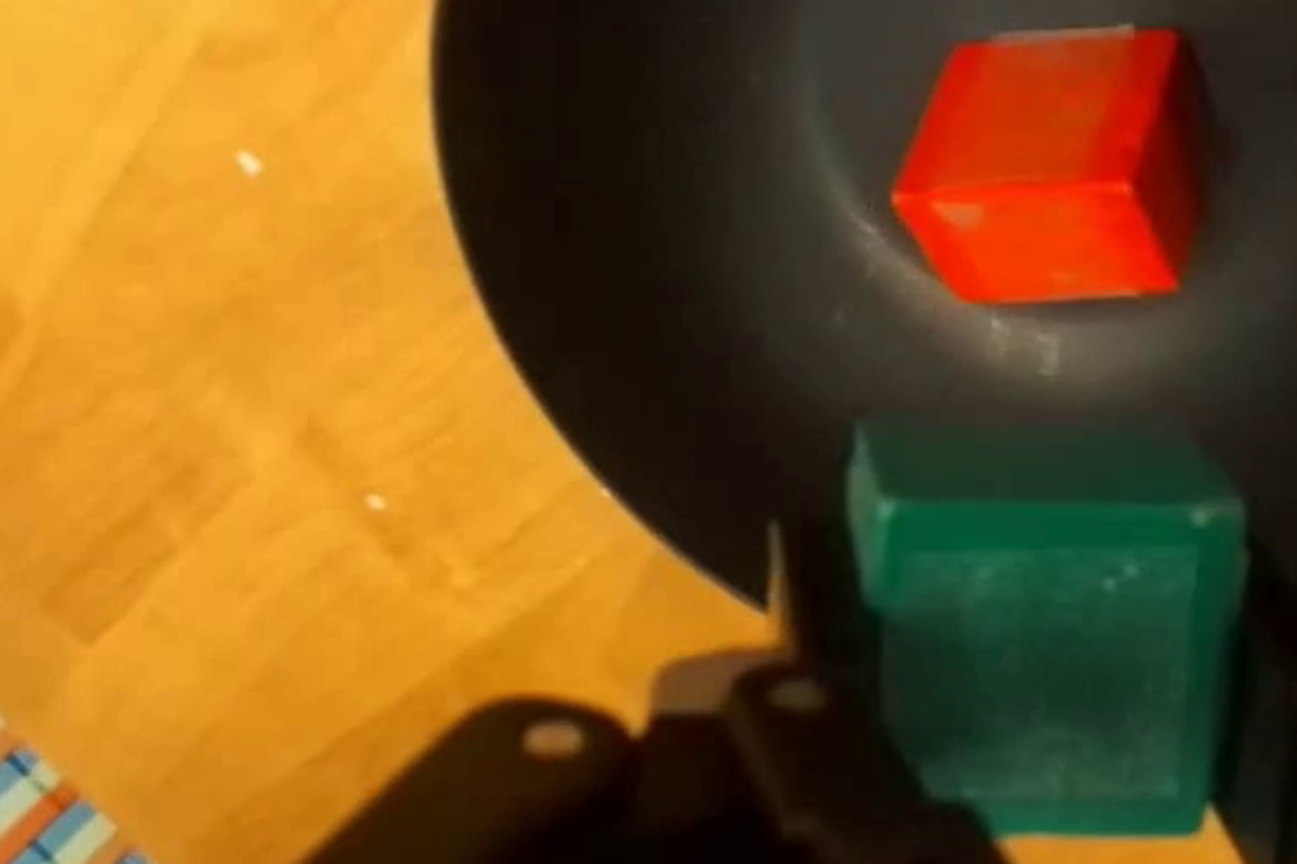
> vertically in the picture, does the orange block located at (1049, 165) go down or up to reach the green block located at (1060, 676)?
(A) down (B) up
(A)
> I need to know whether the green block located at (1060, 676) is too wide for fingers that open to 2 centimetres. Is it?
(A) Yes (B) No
(A)
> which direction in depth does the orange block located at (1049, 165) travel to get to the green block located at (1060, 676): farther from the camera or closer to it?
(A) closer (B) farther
(A)
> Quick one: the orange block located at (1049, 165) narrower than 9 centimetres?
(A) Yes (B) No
(A)
